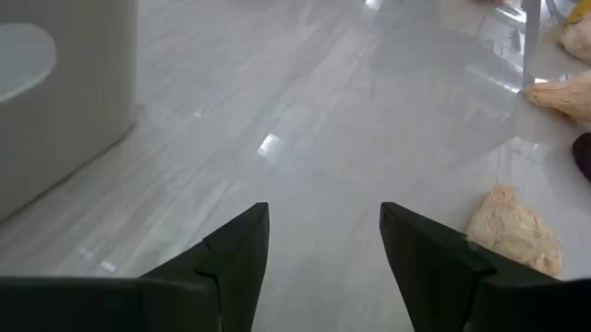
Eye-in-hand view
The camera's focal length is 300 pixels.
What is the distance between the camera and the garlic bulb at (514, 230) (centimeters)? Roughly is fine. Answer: approx. 14 centimeters
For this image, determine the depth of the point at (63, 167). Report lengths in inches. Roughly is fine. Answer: approx. 4 inches
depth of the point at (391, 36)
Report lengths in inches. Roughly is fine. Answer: approx. 10 inches
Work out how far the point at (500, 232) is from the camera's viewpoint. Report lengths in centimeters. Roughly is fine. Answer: approx. 14 centimeters
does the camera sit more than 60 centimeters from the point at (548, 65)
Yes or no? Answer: no
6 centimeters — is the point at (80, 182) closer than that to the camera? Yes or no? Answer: no
